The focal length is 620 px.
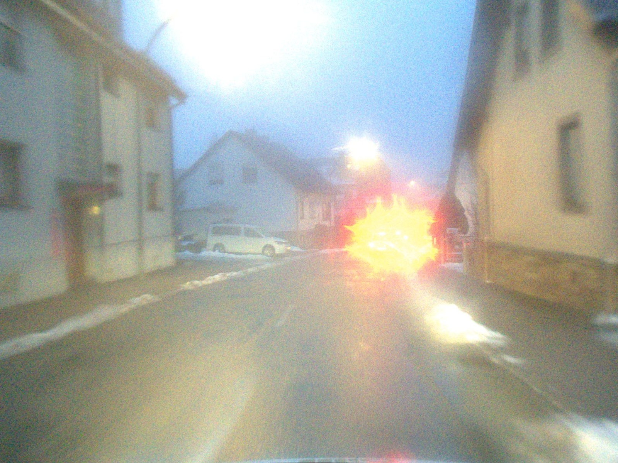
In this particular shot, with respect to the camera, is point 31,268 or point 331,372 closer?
point 331,372

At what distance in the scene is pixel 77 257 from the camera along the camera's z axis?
51.3 ft

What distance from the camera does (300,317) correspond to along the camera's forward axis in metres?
11.4

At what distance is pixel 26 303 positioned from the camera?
12195mm

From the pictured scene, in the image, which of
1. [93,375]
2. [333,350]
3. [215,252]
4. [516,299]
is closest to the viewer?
[93,375]

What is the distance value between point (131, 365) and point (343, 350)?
2.70 metres

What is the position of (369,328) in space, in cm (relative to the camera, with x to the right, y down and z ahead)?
(99, 151, 1018)

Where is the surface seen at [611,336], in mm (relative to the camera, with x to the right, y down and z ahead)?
(4173, 1380, 8562)

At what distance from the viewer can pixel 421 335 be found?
954cm

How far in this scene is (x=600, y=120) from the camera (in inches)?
409

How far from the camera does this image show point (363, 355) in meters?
7.98

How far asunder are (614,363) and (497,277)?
1028cm

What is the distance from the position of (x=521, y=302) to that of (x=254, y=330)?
5.52 m

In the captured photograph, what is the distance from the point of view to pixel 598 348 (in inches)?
311

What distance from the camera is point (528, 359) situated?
760 cm

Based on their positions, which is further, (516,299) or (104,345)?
(516,299)

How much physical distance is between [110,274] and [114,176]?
2.76m

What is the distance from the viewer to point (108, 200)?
16.8m

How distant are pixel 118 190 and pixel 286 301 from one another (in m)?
7.25

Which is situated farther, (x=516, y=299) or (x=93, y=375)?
(x=516, y=299)

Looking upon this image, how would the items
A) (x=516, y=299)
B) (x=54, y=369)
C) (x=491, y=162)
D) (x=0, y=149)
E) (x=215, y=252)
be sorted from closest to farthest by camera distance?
(x=54, y=369)
(x=0, y=149)
(x=516, y=299)
(x=491, y=162)
(x=215, y=252)

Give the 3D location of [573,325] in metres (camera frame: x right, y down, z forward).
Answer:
(4.08, 1.38, 9.59)

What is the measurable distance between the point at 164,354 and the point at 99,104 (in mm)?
10273
